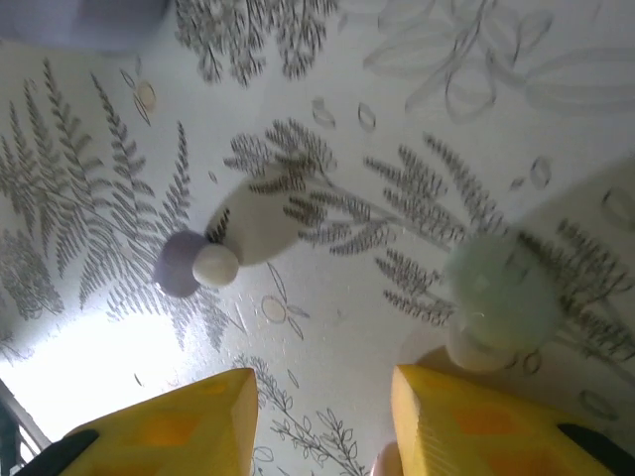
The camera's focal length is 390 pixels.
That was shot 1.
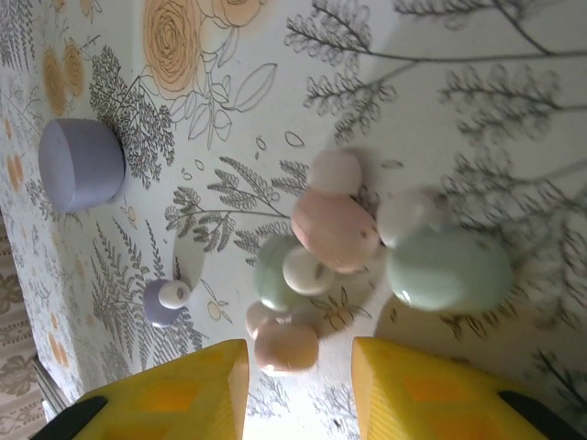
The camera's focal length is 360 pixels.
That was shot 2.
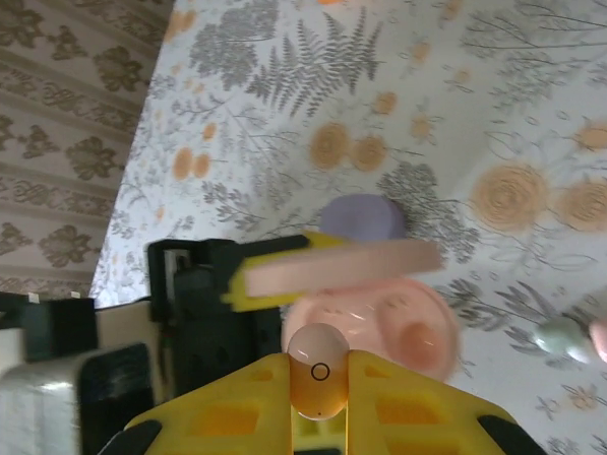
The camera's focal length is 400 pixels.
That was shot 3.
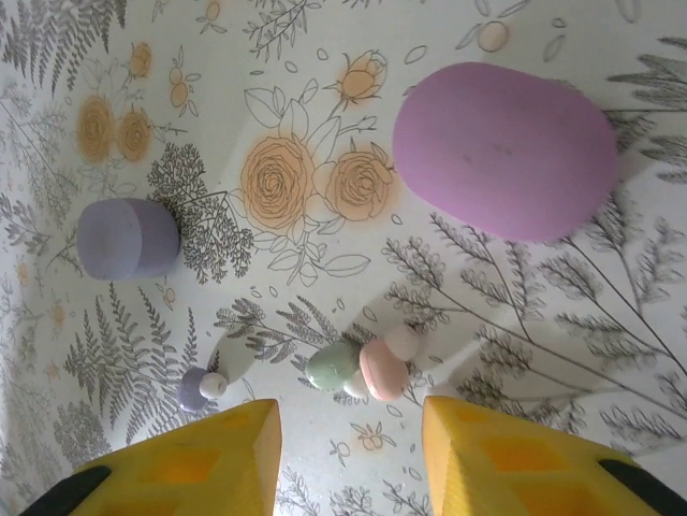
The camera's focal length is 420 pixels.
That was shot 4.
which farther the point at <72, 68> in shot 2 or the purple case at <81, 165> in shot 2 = point at <72, 68> in shot 2
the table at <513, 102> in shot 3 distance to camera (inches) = 9.3
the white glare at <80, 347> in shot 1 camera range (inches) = 7.3
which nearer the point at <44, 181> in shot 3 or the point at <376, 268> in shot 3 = point at <376, 268> in shot 3
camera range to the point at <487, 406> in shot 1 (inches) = 2.8
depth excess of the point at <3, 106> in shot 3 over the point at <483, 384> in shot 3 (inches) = 11.7
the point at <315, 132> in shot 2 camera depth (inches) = 3.6
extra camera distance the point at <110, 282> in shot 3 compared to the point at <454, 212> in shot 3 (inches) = 11.5
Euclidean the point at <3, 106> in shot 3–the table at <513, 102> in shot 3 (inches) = 23.5
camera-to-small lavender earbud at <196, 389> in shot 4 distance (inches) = 7.7
